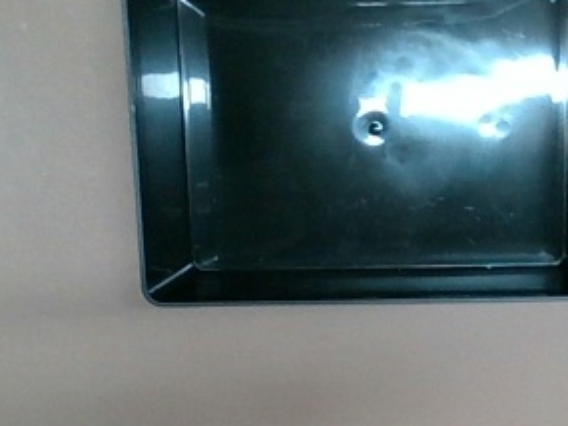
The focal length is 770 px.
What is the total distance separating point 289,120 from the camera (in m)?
0.626

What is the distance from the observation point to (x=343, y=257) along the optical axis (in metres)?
0.624

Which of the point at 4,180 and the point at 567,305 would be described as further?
the point at 4,180

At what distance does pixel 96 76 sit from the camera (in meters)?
0.647

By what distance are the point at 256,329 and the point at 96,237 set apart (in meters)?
0.150

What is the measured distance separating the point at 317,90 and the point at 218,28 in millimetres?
91

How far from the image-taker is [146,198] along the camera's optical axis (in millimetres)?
565

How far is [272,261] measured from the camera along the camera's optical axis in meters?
0.634

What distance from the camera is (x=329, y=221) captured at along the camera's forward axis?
0.625 metres

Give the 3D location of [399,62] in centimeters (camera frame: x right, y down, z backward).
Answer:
(9.1, -11.6, -61.0)

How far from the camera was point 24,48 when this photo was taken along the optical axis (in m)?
0.653

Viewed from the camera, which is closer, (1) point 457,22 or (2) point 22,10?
(1) point 457,22

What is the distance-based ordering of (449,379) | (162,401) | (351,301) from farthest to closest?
(162,401), (449,379), (351,301)

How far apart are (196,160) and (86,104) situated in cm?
9.7

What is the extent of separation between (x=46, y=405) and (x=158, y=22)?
33.0 centimetres

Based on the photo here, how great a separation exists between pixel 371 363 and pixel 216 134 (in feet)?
0.732

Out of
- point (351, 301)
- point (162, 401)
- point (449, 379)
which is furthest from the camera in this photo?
point (162, 401)

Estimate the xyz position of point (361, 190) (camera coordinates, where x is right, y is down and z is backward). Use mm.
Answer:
(63, -17, -619)

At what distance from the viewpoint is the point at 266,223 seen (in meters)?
0.633

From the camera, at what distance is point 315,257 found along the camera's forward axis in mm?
628

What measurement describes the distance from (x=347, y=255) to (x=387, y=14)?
190mm

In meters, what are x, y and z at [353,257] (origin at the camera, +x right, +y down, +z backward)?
(0.057, 0.037, -0.623)
